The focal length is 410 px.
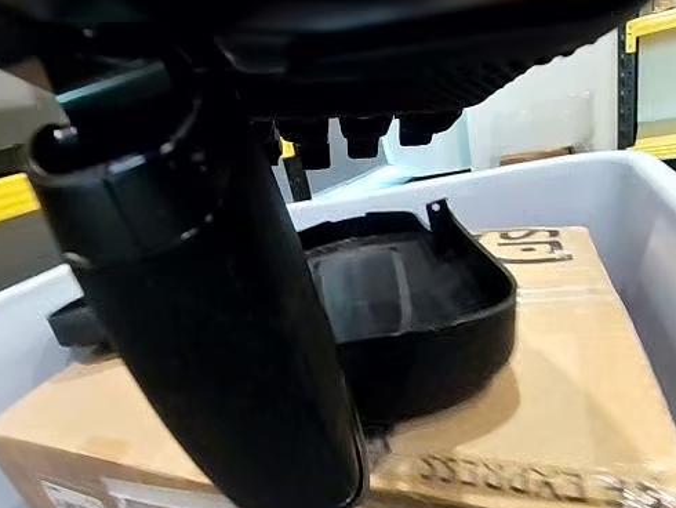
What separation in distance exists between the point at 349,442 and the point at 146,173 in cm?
6.5

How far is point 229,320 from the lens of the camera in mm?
61

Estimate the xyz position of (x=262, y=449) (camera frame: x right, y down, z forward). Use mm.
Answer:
(-13, 34, 72)

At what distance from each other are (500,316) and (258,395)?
8.8cm

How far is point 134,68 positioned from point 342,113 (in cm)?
3.1

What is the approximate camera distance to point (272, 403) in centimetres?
6.8

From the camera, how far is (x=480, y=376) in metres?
0.13

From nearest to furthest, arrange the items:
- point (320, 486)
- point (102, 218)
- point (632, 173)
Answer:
point (102, 218) → point (320, 486) → point (632, 173)

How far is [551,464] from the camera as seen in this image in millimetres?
108

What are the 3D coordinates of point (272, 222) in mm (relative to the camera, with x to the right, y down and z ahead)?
(-10, -5, 64)

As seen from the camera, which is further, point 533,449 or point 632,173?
point 632,173

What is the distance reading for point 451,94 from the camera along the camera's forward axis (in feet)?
0.22

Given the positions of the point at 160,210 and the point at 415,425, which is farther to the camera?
the point at 415,425

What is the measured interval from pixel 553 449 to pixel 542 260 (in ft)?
0.40

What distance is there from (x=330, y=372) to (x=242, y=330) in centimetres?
2.3

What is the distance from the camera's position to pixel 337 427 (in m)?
0.08

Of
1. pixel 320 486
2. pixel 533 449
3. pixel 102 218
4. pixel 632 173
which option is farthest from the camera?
pixel 632 173

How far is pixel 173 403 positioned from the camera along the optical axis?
0.222 ft

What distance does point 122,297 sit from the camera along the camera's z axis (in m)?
0.06

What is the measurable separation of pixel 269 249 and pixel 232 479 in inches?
1.86

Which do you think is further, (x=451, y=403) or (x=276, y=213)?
(x=451, y=403)

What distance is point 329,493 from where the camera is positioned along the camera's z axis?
0.08 m

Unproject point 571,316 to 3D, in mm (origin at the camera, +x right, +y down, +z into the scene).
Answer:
(92, 25, 168)
